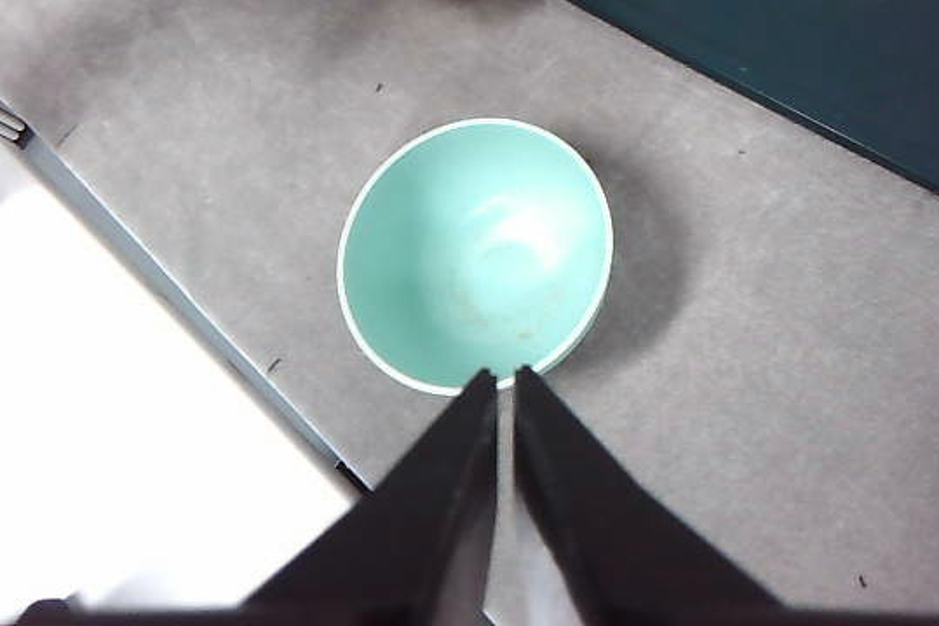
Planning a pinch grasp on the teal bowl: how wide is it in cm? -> around 11.8 cm
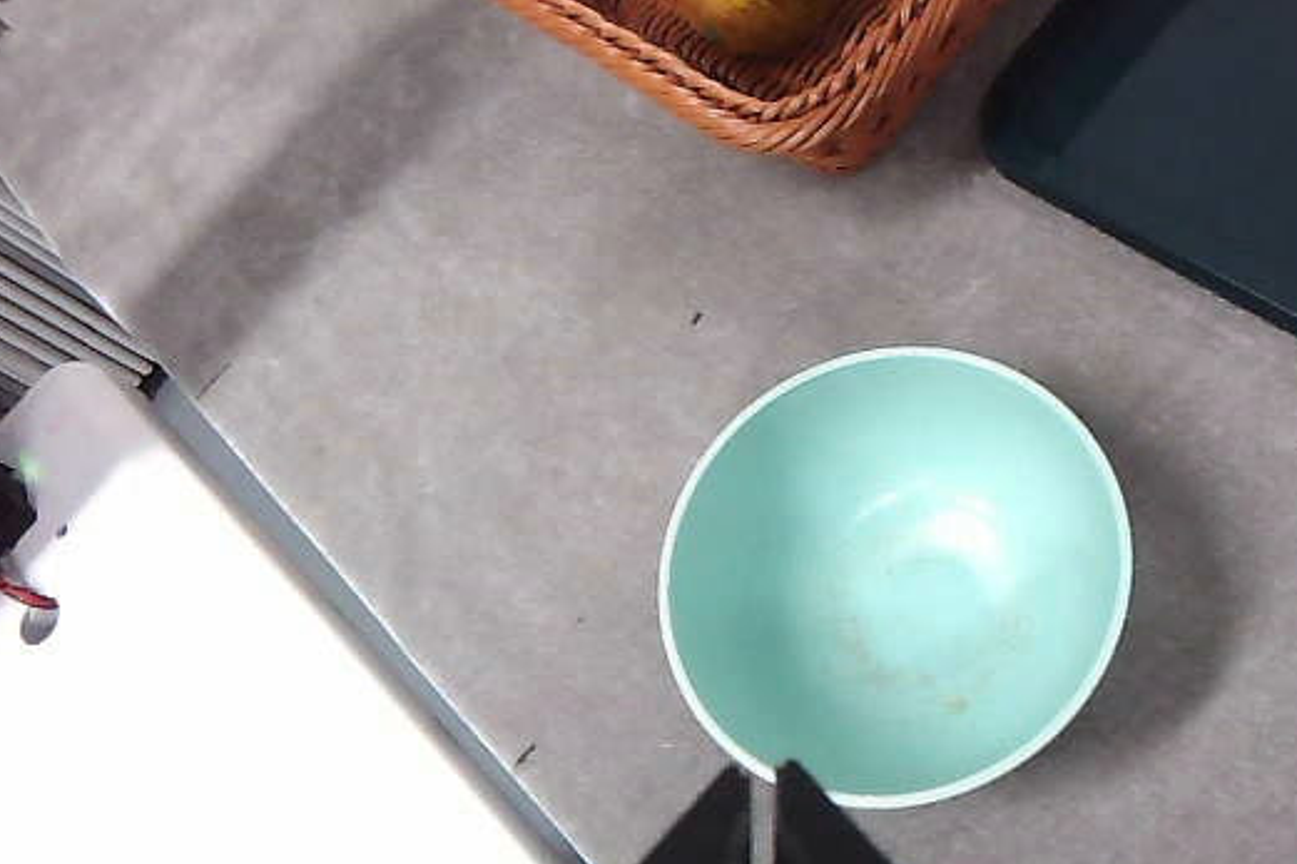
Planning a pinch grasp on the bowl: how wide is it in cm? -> around 11.8 cm
